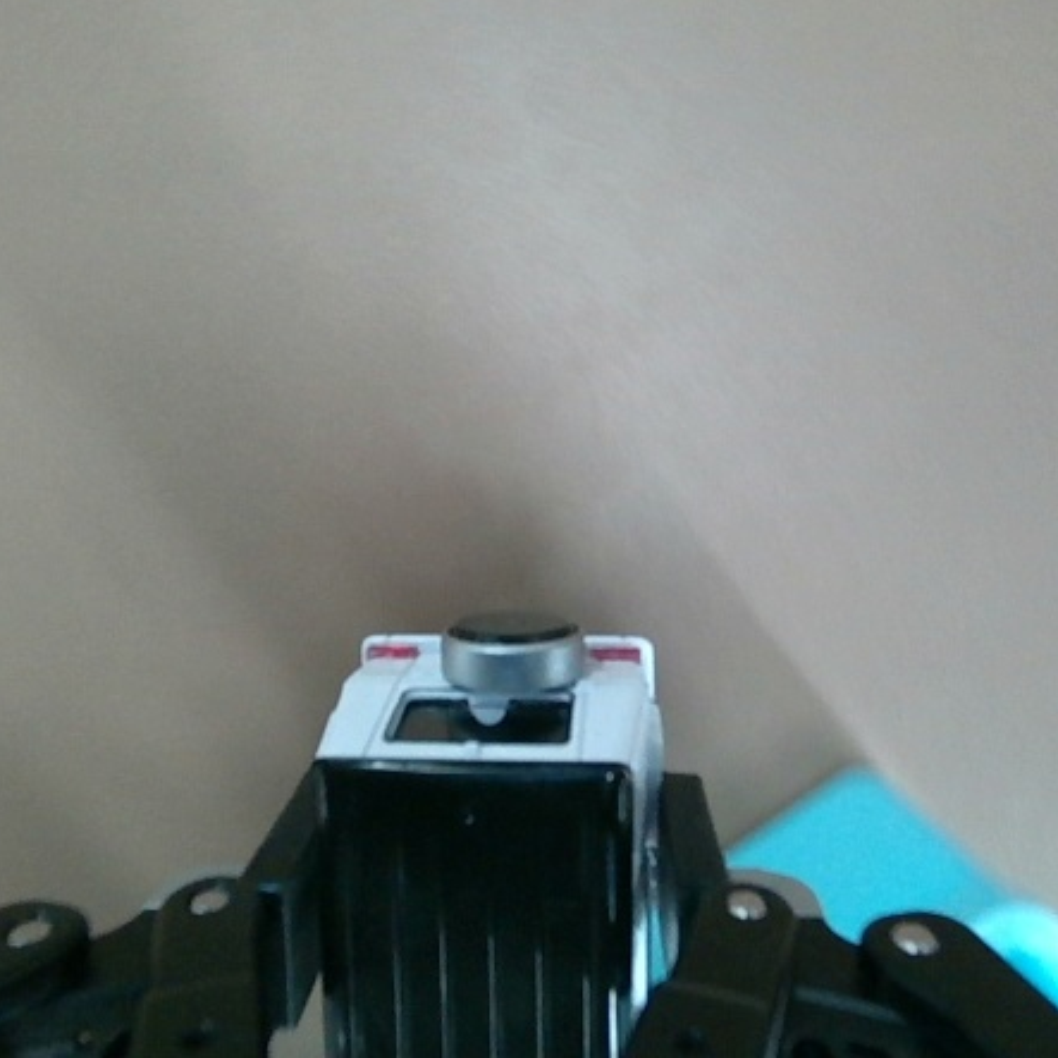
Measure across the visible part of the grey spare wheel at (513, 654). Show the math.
True size: about 2.3 cm
Edges: (443, 654), (586, 654)
Size in pixels = 586 - 443 = 143 px
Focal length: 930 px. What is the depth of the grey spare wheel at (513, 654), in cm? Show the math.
Depth = focal length * true size / size in pixels = 930 * 2.3 / 143 = 15.0 cm
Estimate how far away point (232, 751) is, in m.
0.296
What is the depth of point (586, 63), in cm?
27.0
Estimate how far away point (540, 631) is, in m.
0.148
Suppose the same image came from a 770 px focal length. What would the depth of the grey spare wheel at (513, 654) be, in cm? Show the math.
Depth = focal length * true size / size in pixels = 770 * 2.3 / 143 = 12.4 cm
